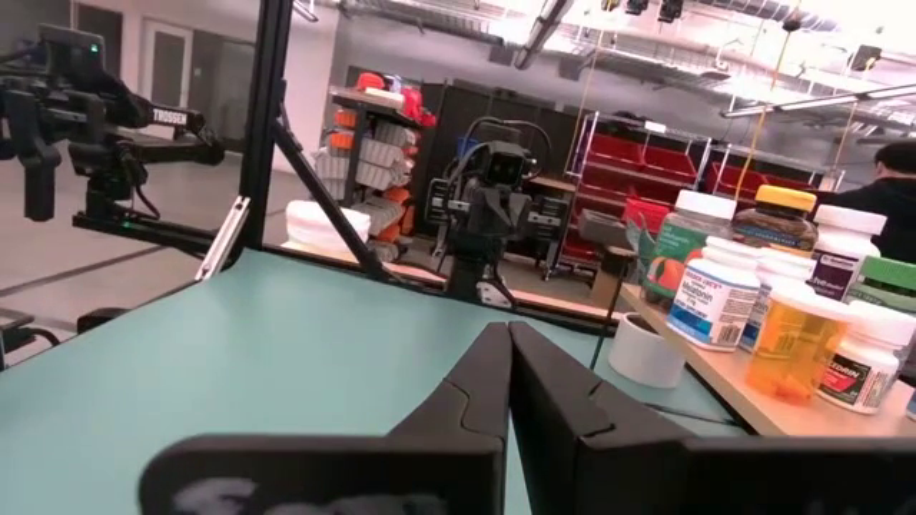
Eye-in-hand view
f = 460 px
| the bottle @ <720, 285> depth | 34.8 cm |
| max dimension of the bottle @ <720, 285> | 8.3 cm |
